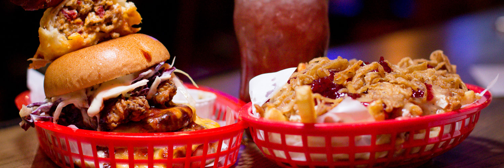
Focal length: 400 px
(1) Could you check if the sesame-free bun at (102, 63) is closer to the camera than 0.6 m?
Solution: yes
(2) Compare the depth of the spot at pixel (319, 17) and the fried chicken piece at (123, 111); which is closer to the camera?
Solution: fried chicken piece at (123, 111)
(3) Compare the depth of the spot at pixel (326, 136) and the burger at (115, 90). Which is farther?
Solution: burger at (115, 90)
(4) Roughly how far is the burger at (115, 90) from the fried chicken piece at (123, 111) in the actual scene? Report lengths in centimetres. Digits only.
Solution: 2.0
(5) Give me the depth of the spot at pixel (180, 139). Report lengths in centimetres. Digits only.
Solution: 28.3
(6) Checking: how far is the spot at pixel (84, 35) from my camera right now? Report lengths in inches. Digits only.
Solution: 13.5
